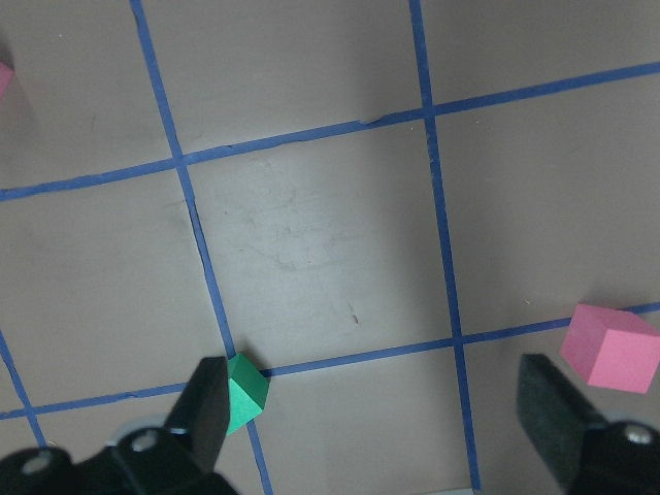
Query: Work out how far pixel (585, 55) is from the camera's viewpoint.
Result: 43.3 centimeters
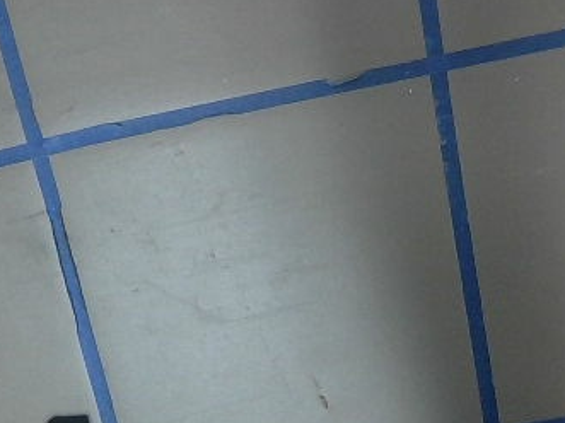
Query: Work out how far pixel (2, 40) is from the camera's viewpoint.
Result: 46.3 centimeters
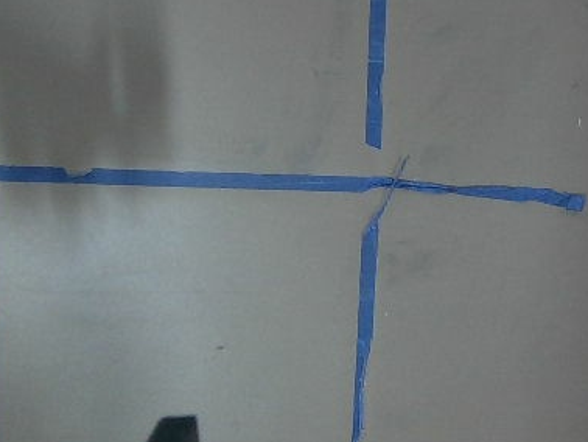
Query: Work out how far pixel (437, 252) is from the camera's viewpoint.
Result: 45.5 centimeters
